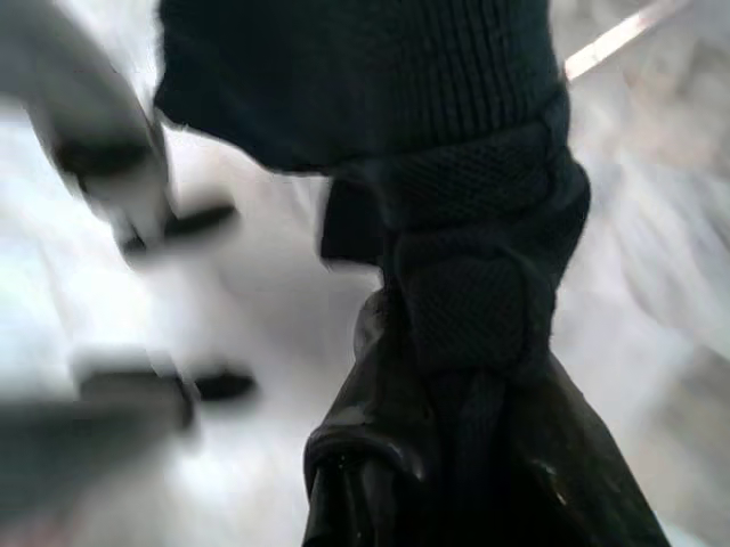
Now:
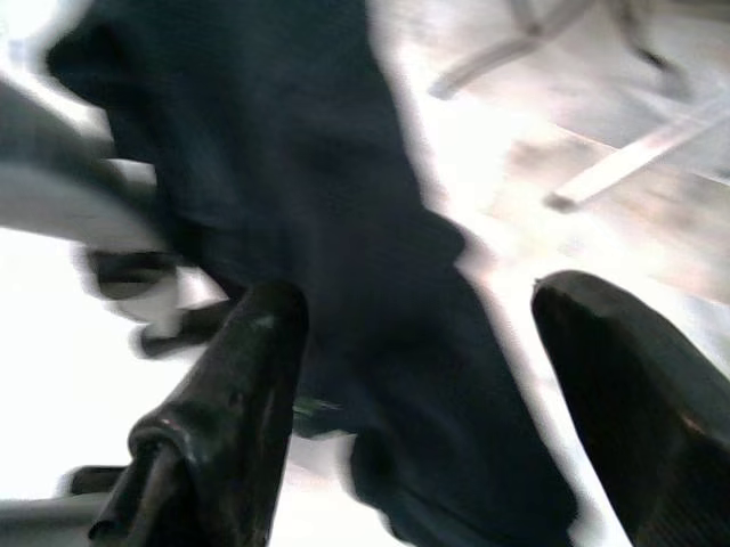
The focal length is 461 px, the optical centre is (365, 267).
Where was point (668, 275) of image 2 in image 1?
[688, 164]
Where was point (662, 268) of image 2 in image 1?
[682, 157]
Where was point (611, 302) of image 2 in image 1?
on the gripper
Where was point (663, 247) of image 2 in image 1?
[685, 135]
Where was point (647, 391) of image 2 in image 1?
on the gripper
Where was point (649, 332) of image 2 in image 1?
on the gripper
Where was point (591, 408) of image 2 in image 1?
on the gripper
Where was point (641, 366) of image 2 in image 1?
on the gripper
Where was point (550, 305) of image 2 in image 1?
on the gripper
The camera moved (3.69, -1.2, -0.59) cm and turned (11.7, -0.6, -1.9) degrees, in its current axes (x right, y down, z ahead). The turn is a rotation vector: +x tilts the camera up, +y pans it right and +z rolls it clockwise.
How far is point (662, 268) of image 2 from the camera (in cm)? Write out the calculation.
Match in image 1: (682, 157)
Lens distortion: small
Corrected for the turn = (682, 157) rotated by (-11.7, 0.6, 1.9) degrees = (683, 263)
Parallax in x = 683 - 662 = 21 px
Pixels from centre = 683 - 365 = 318 px
Depth = (focal length * move right - pixels from centre * move ahead) / parallax = (461 * 3.69 - 318 * (-0.59)) / 21 = (1701.09 - (-187.62)) / 21 = 1888.71 / 21 = 89.9 cm
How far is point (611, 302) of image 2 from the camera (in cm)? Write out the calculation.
Match in image 1: it moves with the camera, so can't triangulate
Depth ~ 7.7 cm
